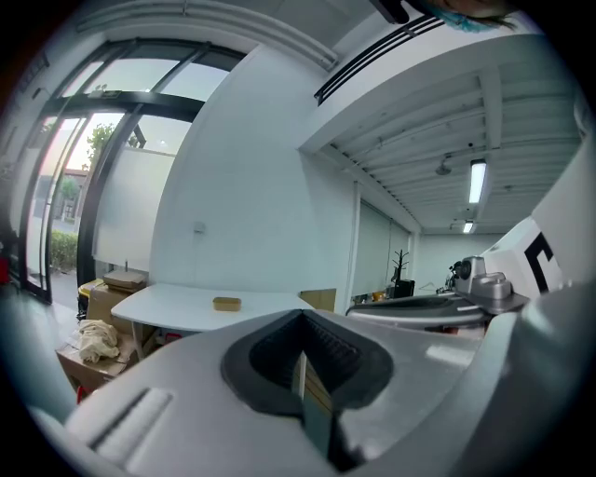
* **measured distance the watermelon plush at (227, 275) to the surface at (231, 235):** no watermelon plush visible
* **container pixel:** (227, 303)
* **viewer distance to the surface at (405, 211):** 317 cm
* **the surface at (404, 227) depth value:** 381 cm
